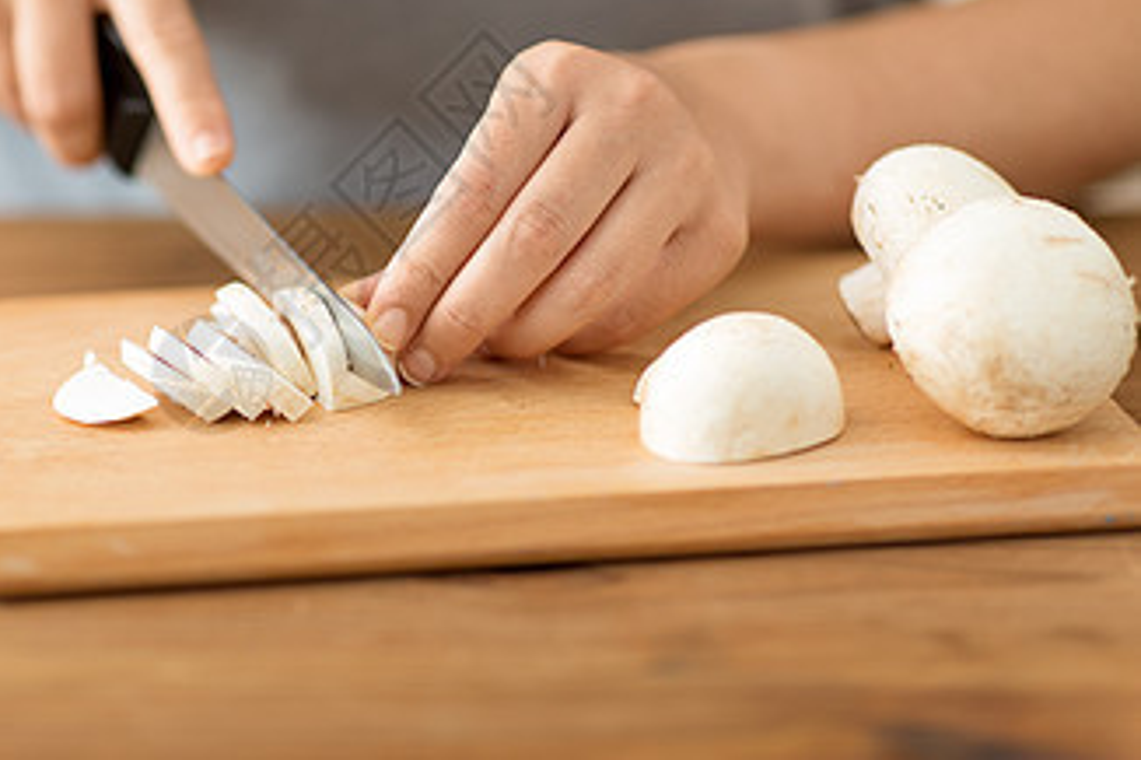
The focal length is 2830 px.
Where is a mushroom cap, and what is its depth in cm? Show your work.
Position in the image: (740, 394)
Opposite edges: (642, 404), (838, 380)
Size in the image = sqrt((838 - 642)**2 + (404 - 380)**2) = 197 px
Real size ~ 5.1 cm
Depth = focal length * real size / size in the image = 2830 * 5.1 / 197 = 73.3 cm
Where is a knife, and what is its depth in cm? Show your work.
Position in the image: (218, 208)
Opposite edges: (96, 26), (393, 394)
Size in the image = sqrt((393 - 96)**2 + (394 - 26)**2) = 473 px
Real size ~ 14.0 cm
Depth = focal length * real size / size in the image = 2830 * 14.0 / 473 = 83.8 cm
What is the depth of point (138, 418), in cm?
75.8
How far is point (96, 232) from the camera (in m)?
0.97
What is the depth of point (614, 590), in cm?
70.0
